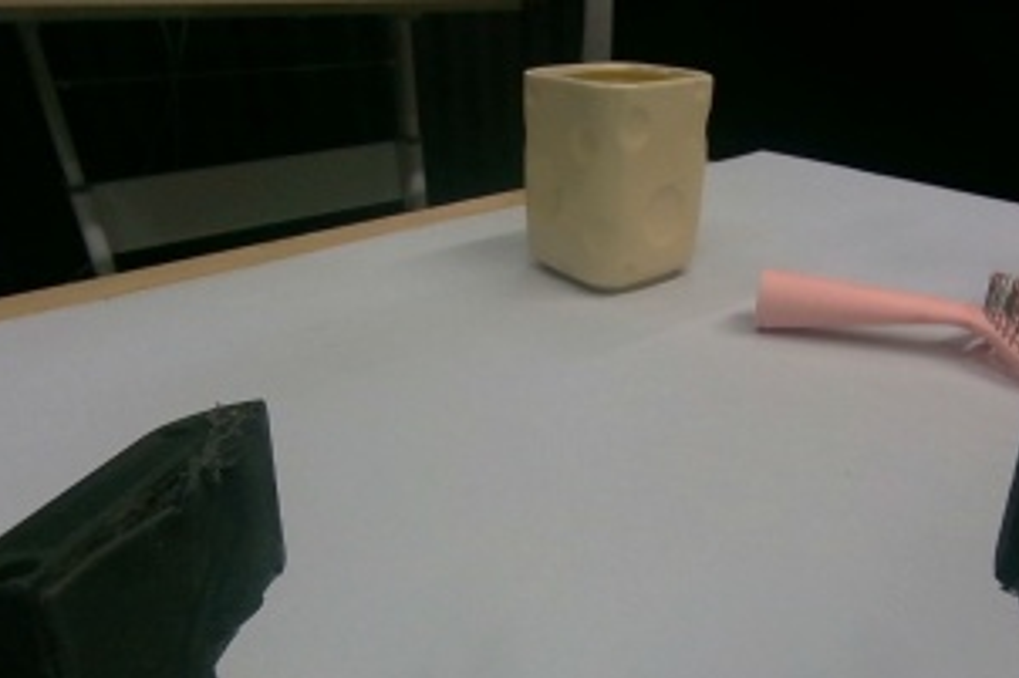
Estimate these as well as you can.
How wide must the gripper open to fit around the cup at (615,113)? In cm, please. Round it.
10 cm
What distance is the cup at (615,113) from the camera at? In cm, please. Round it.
36 cm
